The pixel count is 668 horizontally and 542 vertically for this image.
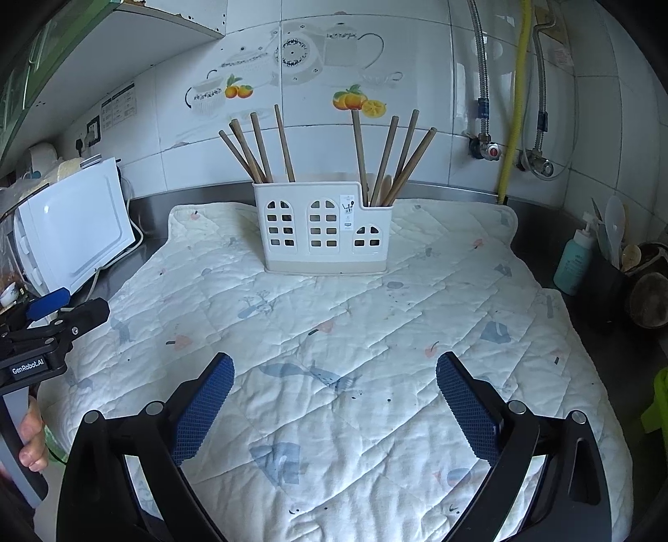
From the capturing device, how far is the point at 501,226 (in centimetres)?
44.4

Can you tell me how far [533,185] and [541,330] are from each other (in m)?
0.356

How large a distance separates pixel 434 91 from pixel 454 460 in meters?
0.549

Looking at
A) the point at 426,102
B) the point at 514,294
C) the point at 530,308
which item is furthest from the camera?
the point at 426,102

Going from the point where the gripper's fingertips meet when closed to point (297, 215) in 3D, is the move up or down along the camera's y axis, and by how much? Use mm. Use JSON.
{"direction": "up", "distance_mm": 130}

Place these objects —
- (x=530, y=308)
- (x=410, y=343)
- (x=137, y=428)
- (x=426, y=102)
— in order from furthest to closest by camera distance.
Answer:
(x=426, y=102)
(x=530, y=308)
(x=410, y=343)
(x=137, y=428)

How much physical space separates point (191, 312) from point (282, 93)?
42.8cm

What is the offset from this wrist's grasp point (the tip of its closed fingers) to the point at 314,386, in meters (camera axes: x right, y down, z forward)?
(-0.019, 0.061, 0.101)

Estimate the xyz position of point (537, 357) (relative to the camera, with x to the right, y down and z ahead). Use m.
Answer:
(0.247, 0.089, 0.228)

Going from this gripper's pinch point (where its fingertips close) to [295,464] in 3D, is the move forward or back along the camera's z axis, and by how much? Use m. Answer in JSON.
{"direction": "forward", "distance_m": 0.035}

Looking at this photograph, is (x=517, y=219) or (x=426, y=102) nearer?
(x=426, y=102)

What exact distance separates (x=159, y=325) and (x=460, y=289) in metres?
0.435

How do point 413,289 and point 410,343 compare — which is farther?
point 413,289

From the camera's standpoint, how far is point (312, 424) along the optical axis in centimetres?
19.7

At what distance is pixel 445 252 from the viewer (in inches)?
17.56

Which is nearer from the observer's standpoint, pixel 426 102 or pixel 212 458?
pixel 212 458

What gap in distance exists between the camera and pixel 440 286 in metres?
0.359

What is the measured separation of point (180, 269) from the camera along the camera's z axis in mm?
412

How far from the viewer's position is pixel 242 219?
51.1 centimetres

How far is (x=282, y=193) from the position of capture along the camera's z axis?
0.323m

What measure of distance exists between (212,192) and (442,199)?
0.486m

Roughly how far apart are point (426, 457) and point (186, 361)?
260mm

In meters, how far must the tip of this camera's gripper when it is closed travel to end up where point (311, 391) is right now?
0.117

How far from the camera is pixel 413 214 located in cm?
46.6

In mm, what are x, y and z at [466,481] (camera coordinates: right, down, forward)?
(106, 157, 137)

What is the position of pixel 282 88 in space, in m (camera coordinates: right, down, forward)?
(-0.097, -0.378, 0.384)

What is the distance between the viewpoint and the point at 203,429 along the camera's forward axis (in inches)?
2.90
